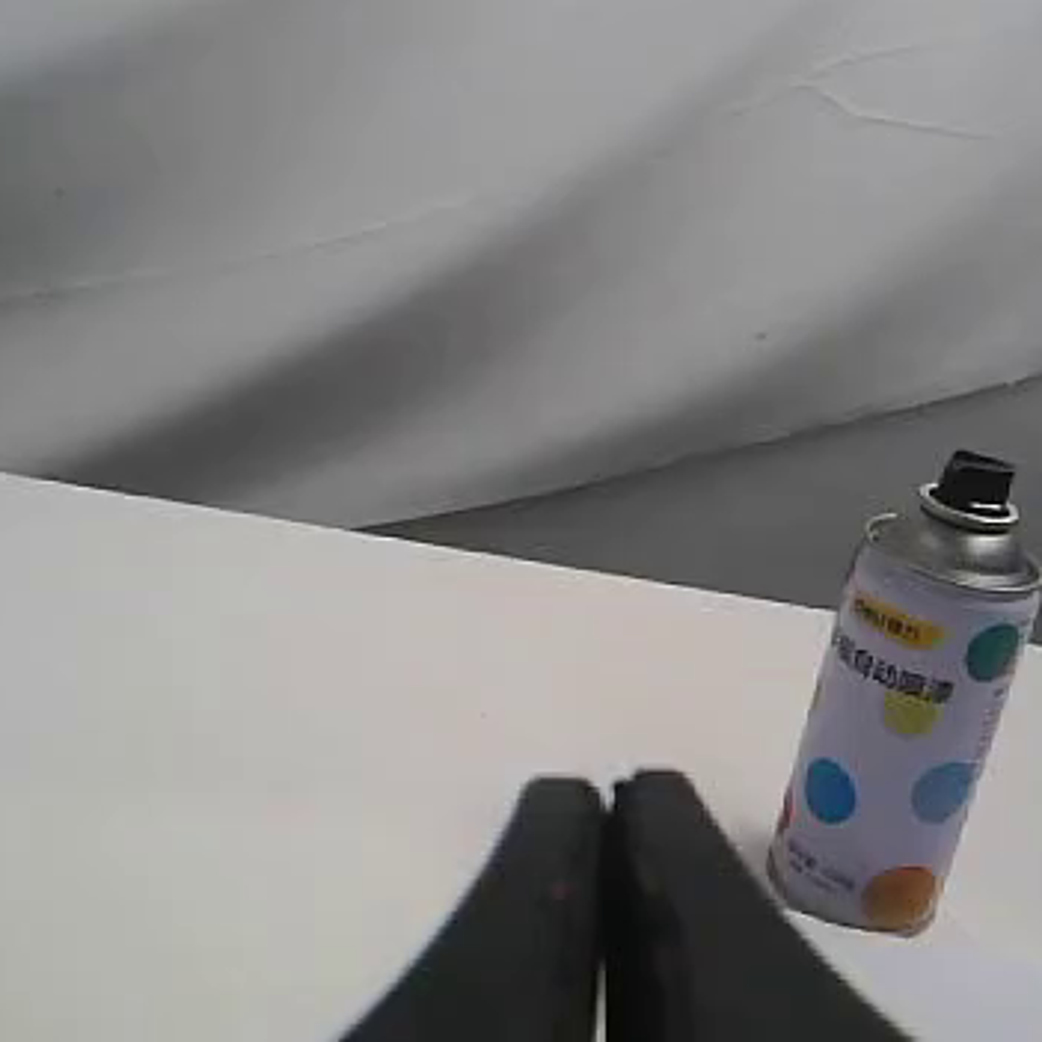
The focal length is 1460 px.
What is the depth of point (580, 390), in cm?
94.9
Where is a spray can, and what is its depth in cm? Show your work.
Position in the image: (912, 743)
Endpoints: (824, 661), (997, 721)
Apparent size = sqrt((997 - 824)^2 + (721 - 661)^2) = 183 px
Physical size: about 5.8 cm
Depth = focal length * physical size / apparent size = 1460 * 5.8 / 183 = 46.3 cm
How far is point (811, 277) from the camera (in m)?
0.925
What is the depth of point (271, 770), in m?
0.519
